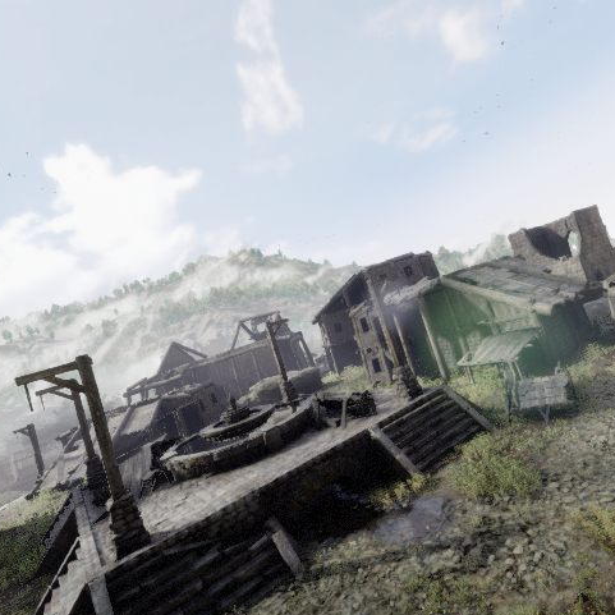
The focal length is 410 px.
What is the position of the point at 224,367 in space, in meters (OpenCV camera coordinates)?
(-8.75, 6.40, 45.01)

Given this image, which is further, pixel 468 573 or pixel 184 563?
pixel 184 563

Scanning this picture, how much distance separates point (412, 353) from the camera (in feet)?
80.9

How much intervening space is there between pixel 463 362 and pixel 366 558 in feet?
42.9

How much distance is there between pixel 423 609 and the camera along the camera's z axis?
7.20 meters

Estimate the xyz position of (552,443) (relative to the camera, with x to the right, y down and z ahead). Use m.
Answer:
(7.07, 3.89, 11.54)

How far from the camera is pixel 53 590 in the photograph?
1181cm

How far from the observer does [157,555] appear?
389 inches

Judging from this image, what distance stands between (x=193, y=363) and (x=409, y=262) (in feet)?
84.2

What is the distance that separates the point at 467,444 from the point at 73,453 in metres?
29.3

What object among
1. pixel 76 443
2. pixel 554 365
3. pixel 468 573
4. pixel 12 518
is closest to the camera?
pixel 468 573

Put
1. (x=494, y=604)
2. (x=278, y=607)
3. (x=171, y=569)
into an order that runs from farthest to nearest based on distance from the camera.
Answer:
(x=171, y=569)
(x=278, y=607)
(x=494, y=604)

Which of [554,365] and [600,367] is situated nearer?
[600,367]

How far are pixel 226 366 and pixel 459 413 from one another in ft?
110

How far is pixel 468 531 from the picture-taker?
9.00 meters

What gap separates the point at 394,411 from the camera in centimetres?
1426

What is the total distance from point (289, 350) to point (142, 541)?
3764 cm

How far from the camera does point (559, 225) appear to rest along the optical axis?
133 ft

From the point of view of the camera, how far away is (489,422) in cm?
1413

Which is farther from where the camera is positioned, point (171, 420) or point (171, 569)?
point (171, 420)

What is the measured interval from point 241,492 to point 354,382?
21423 mm

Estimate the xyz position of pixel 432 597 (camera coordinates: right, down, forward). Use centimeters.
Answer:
(227, 517, 747)

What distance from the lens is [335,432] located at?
14475 mm
